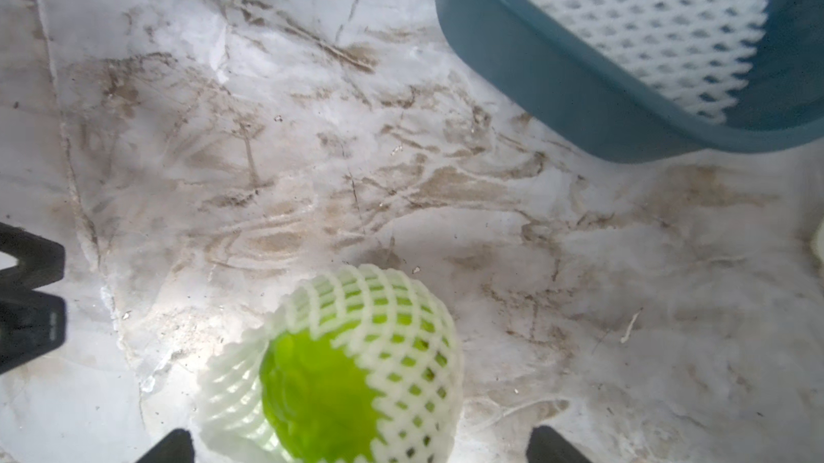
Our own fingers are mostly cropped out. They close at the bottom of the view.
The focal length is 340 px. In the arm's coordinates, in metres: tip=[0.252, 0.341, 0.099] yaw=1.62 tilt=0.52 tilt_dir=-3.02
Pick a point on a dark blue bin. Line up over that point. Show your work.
Dark blue bin: at (575, 90)
Spot straight below the gripper: (371, 366)
Offset right in the image: about 0.077 m
Offset up in the image: about 0.108 m
Image right, in the arm's axes = (cos(yaw), sin(yaw)) = (cos(1.62), sin(1.62)) = (-0.049, 0.999)
Image up, in the arm's axes = (-sin(yaw), cos(yaw)) = (-0.999, -0.049)
Move = offset right * image right + offset up * image up = 0.077 * (-0.049, 0.999) + 0.108 * (-0.999, -0.049) = (-0.112, 0.072) m
Goal = tip + move = (0.252, 0.341) + (-0.112, 0.072) = (0.140, 0.413) m
Distance to move = sqrt((-0.112)^2 + 0.072^2) = 0.133 m
Lined up before moving (within 0.02 m)? 0.133 >= 0.02, so no
